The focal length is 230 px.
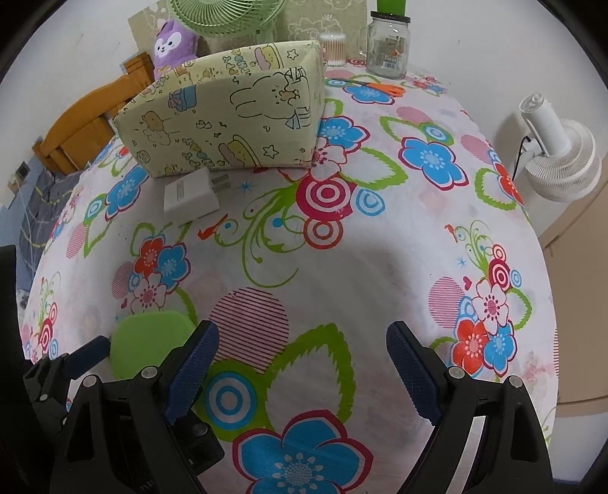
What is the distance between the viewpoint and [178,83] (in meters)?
0.213

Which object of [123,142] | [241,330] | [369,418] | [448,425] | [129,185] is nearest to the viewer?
[448,425]

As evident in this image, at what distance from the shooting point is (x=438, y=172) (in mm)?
196

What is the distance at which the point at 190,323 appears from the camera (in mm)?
146

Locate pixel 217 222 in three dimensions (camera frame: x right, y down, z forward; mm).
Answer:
(-72, -32, 188)

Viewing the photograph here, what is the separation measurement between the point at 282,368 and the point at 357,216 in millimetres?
123

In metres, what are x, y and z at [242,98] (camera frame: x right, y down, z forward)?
(-0.044, -0.118, 0.137)

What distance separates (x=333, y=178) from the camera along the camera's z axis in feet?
0.652

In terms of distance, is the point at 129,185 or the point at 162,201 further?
the point at 129,185

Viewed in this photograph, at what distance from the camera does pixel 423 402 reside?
6.6 cm

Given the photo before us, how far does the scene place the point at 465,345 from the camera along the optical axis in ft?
0.410

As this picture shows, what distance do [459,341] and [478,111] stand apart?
0.679 metres

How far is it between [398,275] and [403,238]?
3.1 centimetres

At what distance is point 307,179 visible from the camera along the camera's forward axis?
0.657ft

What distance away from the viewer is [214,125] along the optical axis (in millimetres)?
160

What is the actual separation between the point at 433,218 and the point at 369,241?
6.4 cm

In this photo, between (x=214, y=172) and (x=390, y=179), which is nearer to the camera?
(x=390, y=179)
